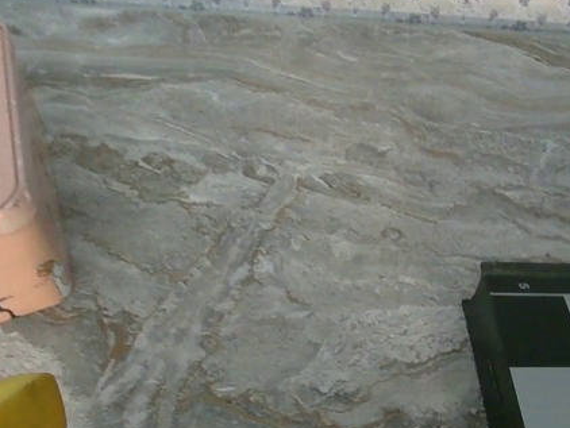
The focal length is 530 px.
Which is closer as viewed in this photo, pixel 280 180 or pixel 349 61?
pixel 280 180

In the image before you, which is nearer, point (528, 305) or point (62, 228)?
point (528, 305)

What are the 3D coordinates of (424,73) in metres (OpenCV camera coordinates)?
(0.126, -0.126, 0.463)

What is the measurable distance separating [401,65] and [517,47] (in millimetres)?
126

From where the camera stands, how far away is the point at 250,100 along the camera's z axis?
0.43m

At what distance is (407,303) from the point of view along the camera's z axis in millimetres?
313

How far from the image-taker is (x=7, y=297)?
0.29 m

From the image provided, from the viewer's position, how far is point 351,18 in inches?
21.73

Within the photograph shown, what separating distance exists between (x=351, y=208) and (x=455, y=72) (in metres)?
0.20

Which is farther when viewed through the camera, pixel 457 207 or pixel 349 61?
pixel 349 61

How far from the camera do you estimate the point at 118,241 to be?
341mm

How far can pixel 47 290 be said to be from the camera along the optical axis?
299mm

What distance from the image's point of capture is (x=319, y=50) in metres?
0.48

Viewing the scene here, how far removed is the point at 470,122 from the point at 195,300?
10.34 inches

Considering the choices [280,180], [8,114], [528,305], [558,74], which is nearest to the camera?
[528,305]

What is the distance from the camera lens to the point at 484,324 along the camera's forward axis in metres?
0.27

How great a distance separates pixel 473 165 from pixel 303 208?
0.14 m

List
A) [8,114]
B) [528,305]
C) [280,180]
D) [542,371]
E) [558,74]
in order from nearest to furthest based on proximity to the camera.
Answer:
[542,371]
[528,305]
[8,114]
[280,180]
[558,74]

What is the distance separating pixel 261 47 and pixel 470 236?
26.1 centimetres

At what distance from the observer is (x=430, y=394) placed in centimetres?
27.7

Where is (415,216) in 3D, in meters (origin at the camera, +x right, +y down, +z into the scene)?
(0.089, 0.002, 0.356)

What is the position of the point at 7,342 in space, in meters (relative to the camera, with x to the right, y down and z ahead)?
(-0.151, 0.070, 0.296)

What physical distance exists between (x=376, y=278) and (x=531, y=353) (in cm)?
10.1
